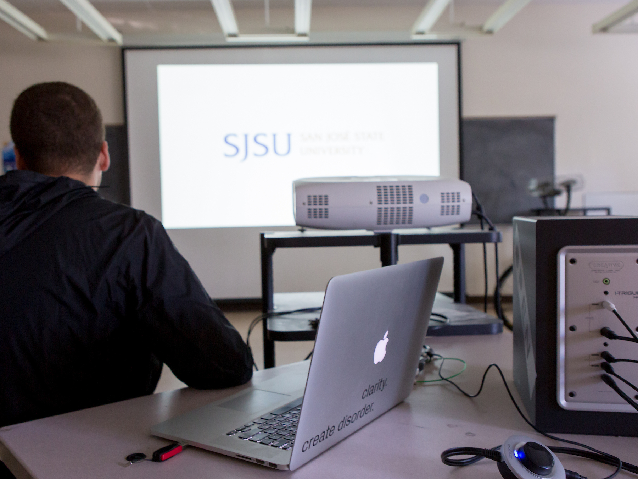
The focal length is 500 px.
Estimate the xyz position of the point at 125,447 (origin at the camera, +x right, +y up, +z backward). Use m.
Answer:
(-0.27, -0.29, -0.70)

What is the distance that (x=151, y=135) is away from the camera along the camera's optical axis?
4.18 m

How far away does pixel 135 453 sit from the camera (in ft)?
2.22

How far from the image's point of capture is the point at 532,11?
4.35 metres

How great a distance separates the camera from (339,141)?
4265 millimetres

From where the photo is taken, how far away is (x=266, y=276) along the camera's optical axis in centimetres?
135

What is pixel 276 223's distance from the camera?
4272mm

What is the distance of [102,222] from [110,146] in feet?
11.6

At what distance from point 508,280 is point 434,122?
5.11ft

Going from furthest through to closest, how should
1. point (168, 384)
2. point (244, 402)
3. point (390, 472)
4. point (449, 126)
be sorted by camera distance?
point (449, 126)
point (168, 384)
point (244, 402)
point (390, 472)

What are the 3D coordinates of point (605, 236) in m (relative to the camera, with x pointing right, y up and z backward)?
(0.41, 0.00, -0.72)

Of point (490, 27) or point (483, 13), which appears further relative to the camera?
point (483, 13)

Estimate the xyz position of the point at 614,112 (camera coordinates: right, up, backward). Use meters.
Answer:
(2.57, 1.11, -4.43)

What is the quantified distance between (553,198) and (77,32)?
4.30 meters

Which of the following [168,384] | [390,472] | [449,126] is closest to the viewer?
[390,472]

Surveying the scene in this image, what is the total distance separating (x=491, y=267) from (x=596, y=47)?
2.10 meters

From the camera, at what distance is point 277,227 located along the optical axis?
4.24 m

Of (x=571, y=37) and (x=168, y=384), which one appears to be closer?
(x=168, y=384)

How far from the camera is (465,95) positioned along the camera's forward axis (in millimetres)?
4361

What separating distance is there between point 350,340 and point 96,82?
429cm

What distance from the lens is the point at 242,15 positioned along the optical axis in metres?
4.33

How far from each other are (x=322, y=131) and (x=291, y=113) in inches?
11.9
